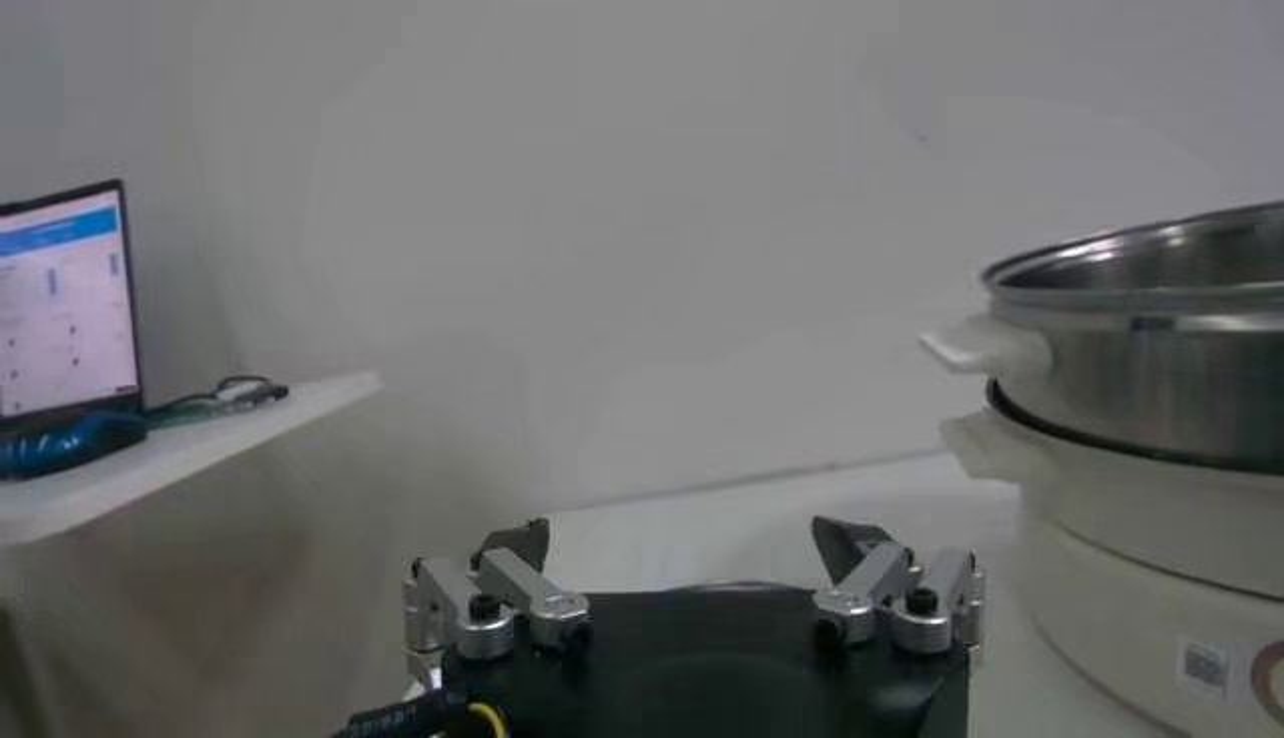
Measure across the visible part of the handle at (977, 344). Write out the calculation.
Real span ≈ 7.2 cm
Edges: (922, 337), (1051, 354)
Apparent span = √((1051 − 922)² + (354 − 337)²) = 130 px
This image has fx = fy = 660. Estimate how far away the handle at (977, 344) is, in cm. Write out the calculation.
Depth = focal length × real span / apparent span = 660 × 7.2 / 130 = 36.6 cm
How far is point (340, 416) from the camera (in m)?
0.785
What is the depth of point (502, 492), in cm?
77.9
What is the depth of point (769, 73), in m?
0.650
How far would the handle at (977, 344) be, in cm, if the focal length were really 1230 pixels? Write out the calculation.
Depth = focal length × real span / apparent span = 1230 × 7.2 / 130 = 68.1 cm
